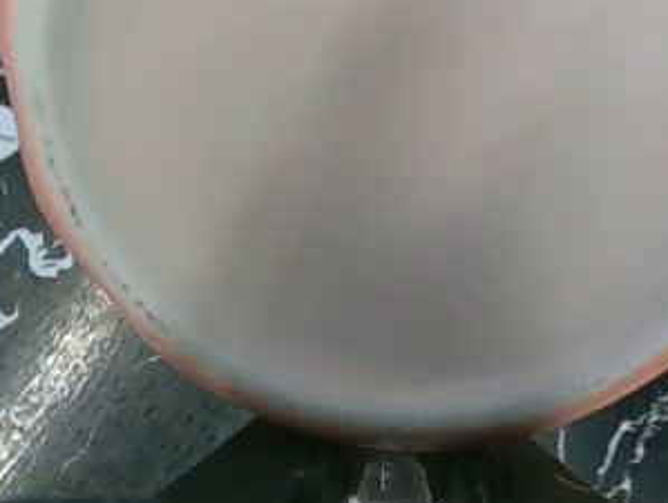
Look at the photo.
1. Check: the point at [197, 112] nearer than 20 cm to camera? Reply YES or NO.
YES
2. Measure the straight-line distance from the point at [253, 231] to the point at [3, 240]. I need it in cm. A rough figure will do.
They're about 23 cm apart.
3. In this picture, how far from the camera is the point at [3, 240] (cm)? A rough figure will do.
I'd say 30 cm.
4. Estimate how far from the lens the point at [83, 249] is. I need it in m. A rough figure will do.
The camera is 0.09 m from the point at [83, 249].
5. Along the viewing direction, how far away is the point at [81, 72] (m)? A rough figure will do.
Depth: 0.09 m.
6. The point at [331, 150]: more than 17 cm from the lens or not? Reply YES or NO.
NO
